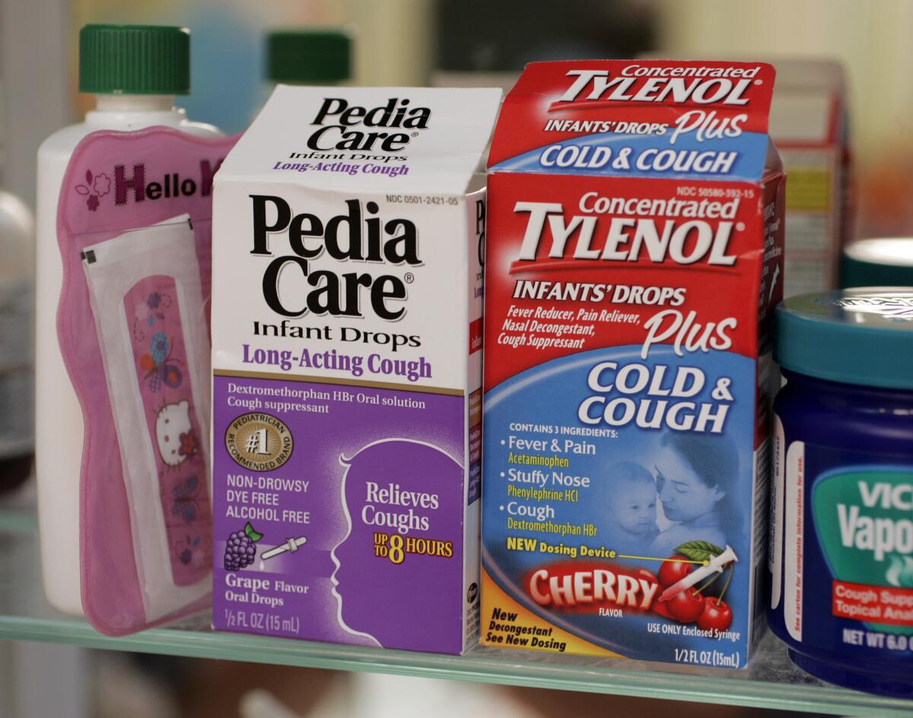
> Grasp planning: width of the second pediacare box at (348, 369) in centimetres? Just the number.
5.5
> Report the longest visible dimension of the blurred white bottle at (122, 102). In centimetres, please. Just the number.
12.5
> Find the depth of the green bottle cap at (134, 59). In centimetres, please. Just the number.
40.1
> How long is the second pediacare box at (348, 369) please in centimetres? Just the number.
11.7
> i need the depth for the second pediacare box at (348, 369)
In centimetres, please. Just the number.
38.9
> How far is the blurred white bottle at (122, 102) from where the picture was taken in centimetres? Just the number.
40.6
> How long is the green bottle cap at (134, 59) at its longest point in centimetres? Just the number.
2.4
